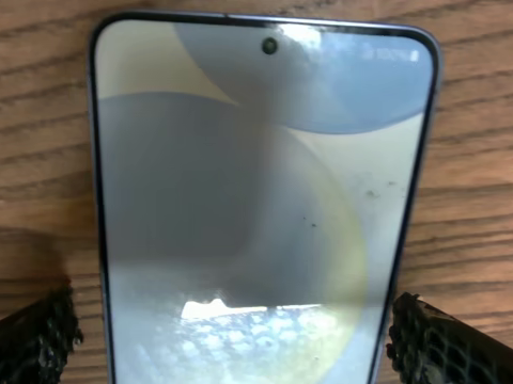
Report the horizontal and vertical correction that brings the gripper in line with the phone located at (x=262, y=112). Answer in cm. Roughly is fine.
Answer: Right: 1 centimetre, up: 5 centimetres
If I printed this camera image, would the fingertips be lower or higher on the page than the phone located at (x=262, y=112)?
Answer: Lower
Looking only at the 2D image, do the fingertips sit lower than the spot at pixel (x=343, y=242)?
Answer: Yes
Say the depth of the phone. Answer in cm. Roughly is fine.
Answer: 7 centimetres
